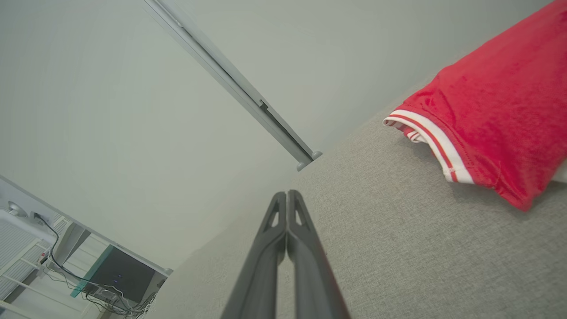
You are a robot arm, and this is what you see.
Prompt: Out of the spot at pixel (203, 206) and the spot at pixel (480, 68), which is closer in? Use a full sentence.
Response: Comparing the spot at pixel (203, 206) with the spot at pixel (480, 68), the nearer to the camera is the spot at pixel (480, 68).

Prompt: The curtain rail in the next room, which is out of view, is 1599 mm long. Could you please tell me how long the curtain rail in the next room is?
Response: The curtain rail in the next room is 1599 mm long.

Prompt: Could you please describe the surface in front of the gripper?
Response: A grey, fabric-like surface

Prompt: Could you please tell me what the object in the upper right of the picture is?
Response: A red garment with white trim

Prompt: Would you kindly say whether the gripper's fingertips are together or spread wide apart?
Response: The gripper's fingertips are together.

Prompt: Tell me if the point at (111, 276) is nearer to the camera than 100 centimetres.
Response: no

